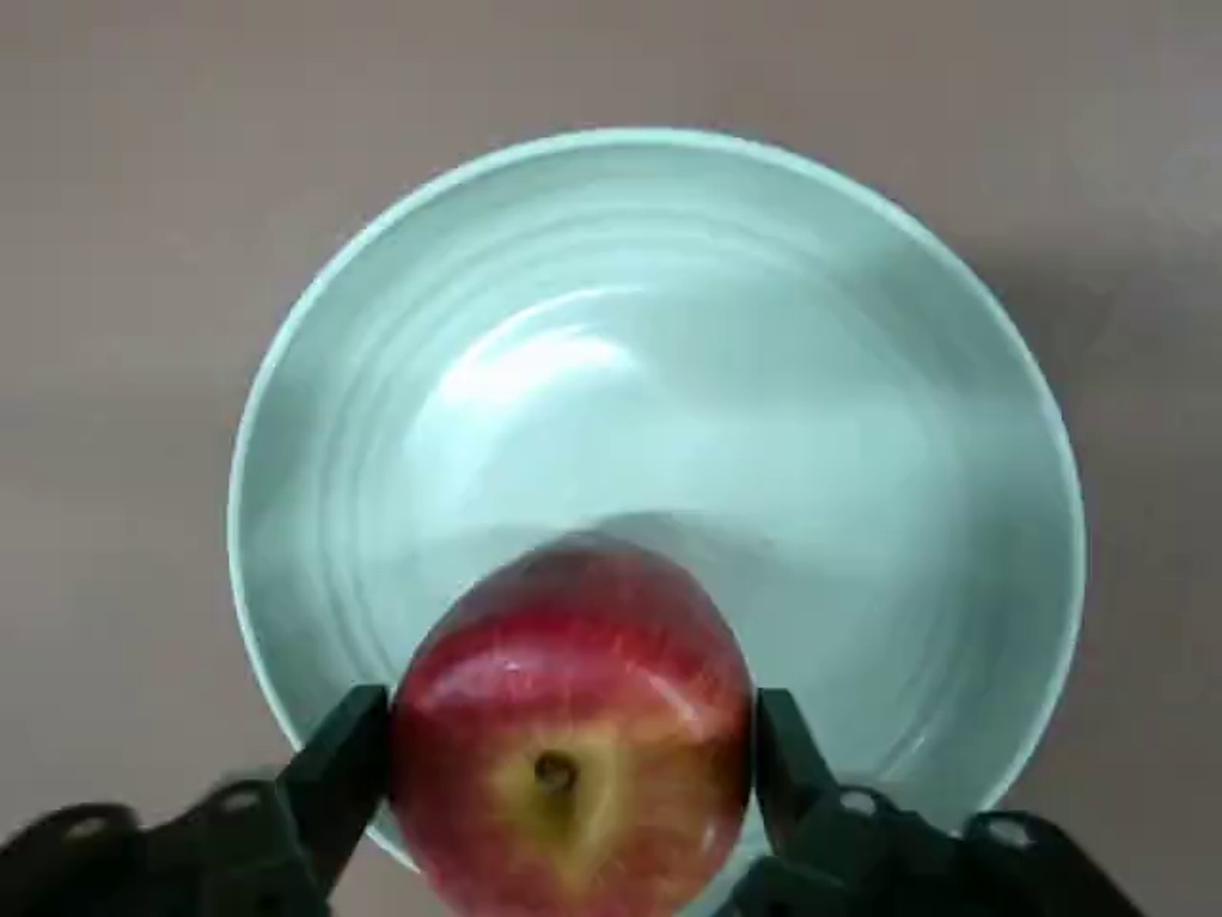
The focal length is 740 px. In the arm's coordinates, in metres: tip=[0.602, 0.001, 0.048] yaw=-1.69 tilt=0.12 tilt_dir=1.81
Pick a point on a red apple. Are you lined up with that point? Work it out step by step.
Red apple: at (569, 755)
Spot straight below the gripper: (575, 709)
Error right in the picture: about 0.004 m
Error up in the picture: about 0.008 m (measured parallel to the ground, though from here the point appears below the landing spot)
Picture right, in the arm's axes = (cos(yaw), sin(yaw)) = (cos(-1.69), sin(-1.69)) = (-0.119, -0.993)
Picture up, in the arm's axes = (-sin(yaw), cos(yaw)) = (0.993, -0.119)
Move = error right * picture right + error up * picture up = 0.004 * (-0.119, -0.993) + 0.008 * (0.993, -0.119) = (0.007, -0.005) m
Target = tip + move = (0.602, 0.001) + (0.007, -0.005) = (0.609, -0.004) m
Length of the move = sqrt(0.007^2 + (-0.005)^2) = 0.009 m
Lined up (within 0.02 m)? 0.009 < 0.02, so yes
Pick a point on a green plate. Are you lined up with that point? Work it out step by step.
Green plate: at (650, 383)
Spot straight below the gripper: (575, 709)
Error right in the picture: about 0.012 m
Error up in the picture: about 0.066 m
Picture right, in the arm's axes = (cos(yaw), sin(yaw)) = (cos(-1.69), sin(-1.69)) = (-0.119, -0.993)
Picture up, in the arm's axes = (-sin(yaw), cos(yaw)) = (0.993, -0.119)
Move = error right * picture right + error up * picture up = 0.012 * (-0.119, -0.993) + 0.066 * (0.993, -0.119) = (0.064, -0.020) m
Target = tip + move = (0.602, 0.001) + (0.064, -0.020) = (0.666, -0.019) m
Length of the move = sqrt(0.064^2 + (-0.020)^2) = 0.067 m
Lined up (within 0.02 m)? 0.067 >= 0.02, so no
